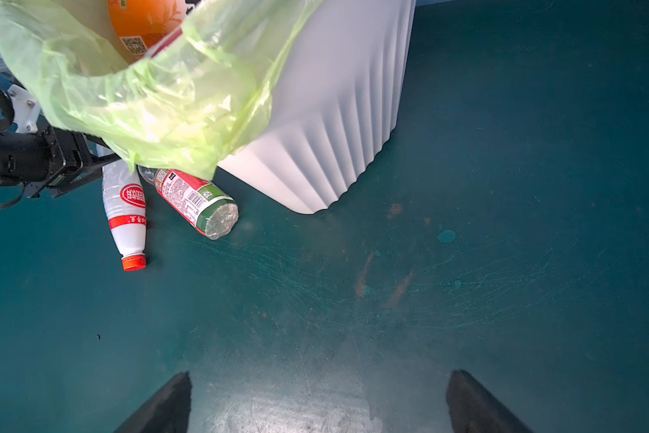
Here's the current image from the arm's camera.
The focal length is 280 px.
Prompt: Before grasping the red label at (124, 219), does the gripper need to go left?
Response: Yes

Prompt: Estimate how far from the lens the green bag at (178, 108) is.
Response: From where the picture was taken, the green bag at (178, 108) is about 4.2 inches away.

Prompt: Gripper-frame vertical error to the green bag at (178, 108)?
Response: Looking through the wrist camera, the vertical separation between the gripper's forward line and the green bag at (178, 108) is 3.0 inches up.

Prompt: Measured only along the gripper's pointing direction, how far away from the fingertips is the red label at (124, 219)?
Response: Projected onto the approach axis, the distance from the fingertips to the red label at (124, 219) comes to 12.8 inches.

Prompt: Is the green bag at (178, 108) on the gripper's right or left side?
Response: The green bag at (178, 108) is positioned to the gripper's left.

